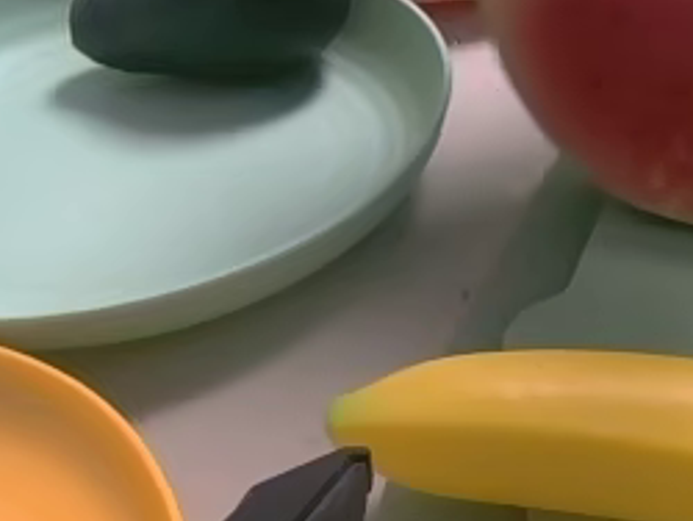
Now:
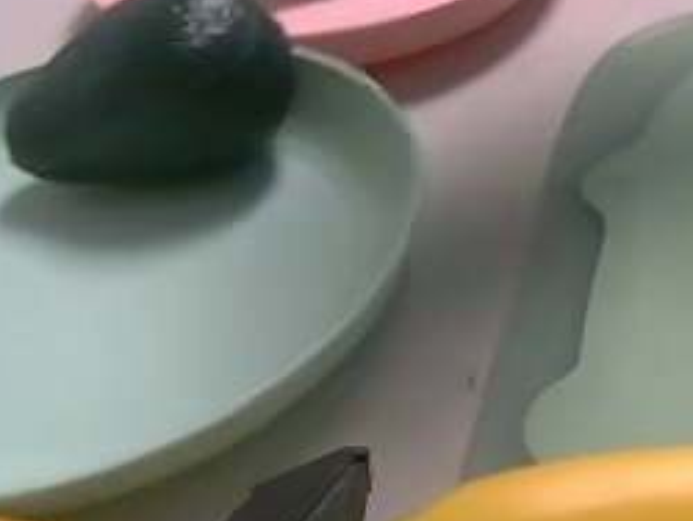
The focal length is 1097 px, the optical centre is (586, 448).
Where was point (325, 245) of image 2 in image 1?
[353, 154]
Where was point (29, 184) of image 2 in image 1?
[89, 68]
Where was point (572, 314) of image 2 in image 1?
[574, 244]
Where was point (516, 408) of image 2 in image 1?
[502, 314]
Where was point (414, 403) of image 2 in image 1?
[407, 304]
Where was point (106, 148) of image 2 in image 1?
[161, 37]
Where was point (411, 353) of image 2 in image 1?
[414, 260]
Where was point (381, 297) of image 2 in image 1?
[390, 198]
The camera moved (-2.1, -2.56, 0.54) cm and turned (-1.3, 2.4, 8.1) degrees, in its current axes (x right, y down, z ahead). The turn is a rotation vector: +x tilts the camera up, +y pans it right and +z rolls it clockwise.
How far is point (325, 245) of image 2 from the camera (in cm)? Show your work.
In image 1: (353, 154)
Lens distortion: small
Corrected for the turn = (353, 154) rotated by (1.3, -2.4, -8.1) degrees = (261, 164)
Shift in y = 164 - 245 = -81 px
Pixels from centre = 164 - 448 = -284 px
Depth = (focal length * move down - pixels from centre * move ahead) / shift = (1097 * (-2.56) - (-284) * 0.54) / (-81) = (-2808.32 - (-153.36)) / (-81) = -2654.96 / (-81) = 32.8 cm
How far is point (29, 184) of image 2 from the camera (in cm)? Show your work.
In image 1: (89, 68)
Lens distortion: small
Corrected for the turn = (89, 68) rotated by (1.3, -2.4, -8.1) degrees = (-24, 111)
Shift in y = 111 - 184 = -73 px
Pixels from centre = 111 - 448 = -337 px
Depth = (focal length * move down - pixels from centre * move ahead) / shift = (1097 * (-2.56) - (-337) * 0.54) / (-73) = (-2808.32 - (-181.98)) / (-73) = -2626.34 / (-73) = 36.0 cm
